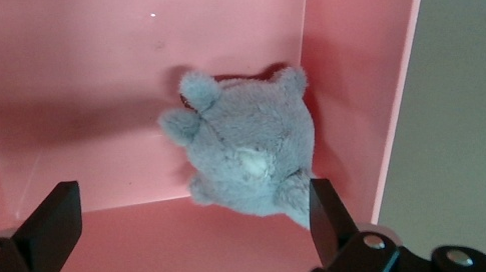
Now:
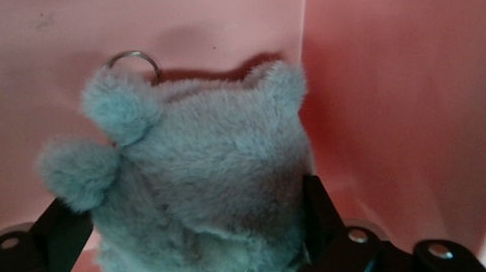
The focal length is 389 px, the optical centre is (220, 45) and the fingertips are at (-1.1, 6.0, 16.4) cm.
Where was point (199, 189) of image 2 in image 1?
[239, 130]
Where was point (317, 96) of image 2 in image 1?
[310, 88]
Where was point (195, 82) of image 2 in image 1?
[239, 80]
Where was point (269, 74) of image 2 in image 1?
[282, 74]
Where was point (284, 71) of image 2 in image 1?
[291, 72]
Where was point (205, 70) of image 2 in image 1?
[244, 74]
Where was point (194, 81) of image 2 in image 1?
[238, 79]
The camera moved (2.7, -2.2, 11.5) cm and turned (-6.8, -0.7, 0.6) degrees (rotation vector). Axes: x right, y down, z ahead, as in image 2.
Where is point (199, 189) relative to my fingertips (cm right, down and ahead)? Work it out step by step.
Match in image 1: (239, 130)
Lens distortion: small
With the camera's turn undone = (239, 130) rotated by (6.8, 0.7, -0.6) degrees = (244, 82)
Disparity in y = 82 - 189 = -107 px
Pixels from centre = 82 - 45 = 37 px
Depth = (focal length · move down - pixels from centre · move ahead) / disparity = (389 · (-2.2) - 37 · 11.5) / (-107) = (-855.8 - 425.5) / (-107) = -1281.3 / (-107) = 12.0 cm
Right of the camera = (x - centre x) · depth / focal length = (199 - 220) · 12.0 / 389 = -0.6 cm
Down from the camera = (y - centre y) · depth / focal length = (189 - 45) · 12.0 / 389 = 4.4 cm
From the fingertips = (right, down, depth) - fingertips = (-0.6, 4.4, 12.0) - (-1.1, 6.0, 16.4) = (0.5, -1.6, -4.4) cm
If I closed now, would that point be between the fingertips? no
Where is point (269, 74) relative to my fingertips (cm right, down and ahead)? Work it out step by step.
Match in image 1: (282, 74)
Lens distortion: small
With the camera's turn undone = (282, 74) rotated by (6.8, 0.7, -0.6) degrees = (287, 27)
Disparity in y = 27 - 74 = -47 px
Pixels from centre = 27 - 45 = -18 px
Depth = (focal length · move down - pixels from centre · move ahead) / disparity = (389 · (-2.2) - (-18) · 11.5) / (-47) = (-855.8 - (-207)) / (-47) = -648.8 / (-47) = 13.8 cm
Right of the camera = (x - centre x) · depth / focal length = (269 - 220) · 13.8 / 389 = 1.7 cm
Down from the camera = (y - centre y) · depth / focal length = (74 - 45) · 13.8 / 389 = 1.0 cm
From the fingertips = (right, down, depth) - fingertips = (1.7, 1.0, 13.8) - (-1.1, 6.0, 16.4) = (2.8, -5.0, -2.6) cm
If I closed now, would that point be between the fingertips? no
